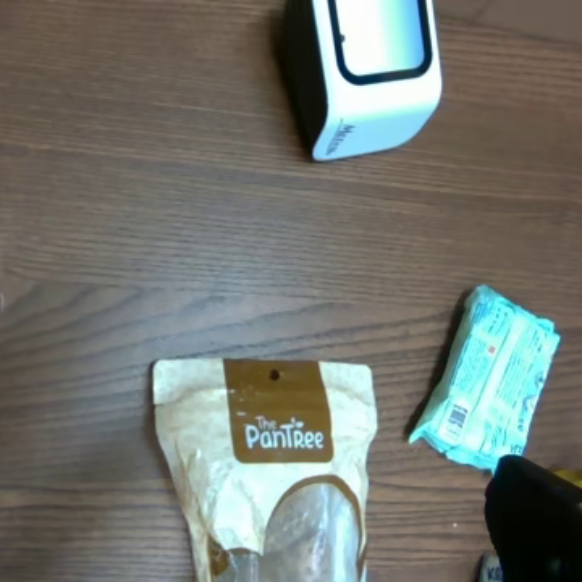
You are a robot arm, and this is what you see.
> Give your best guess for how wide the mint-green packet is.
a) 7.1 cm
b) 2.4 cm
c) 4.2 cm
a)
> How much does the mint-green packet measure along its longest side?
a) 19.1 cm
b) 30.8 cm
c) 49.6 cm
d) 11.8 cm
d)
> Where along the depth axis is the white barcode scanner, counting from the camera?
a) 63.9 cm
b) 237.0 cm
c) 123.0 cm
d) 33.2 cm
d)
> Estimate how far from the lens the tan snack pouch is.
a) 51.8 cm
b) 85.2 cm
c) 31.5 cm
c)
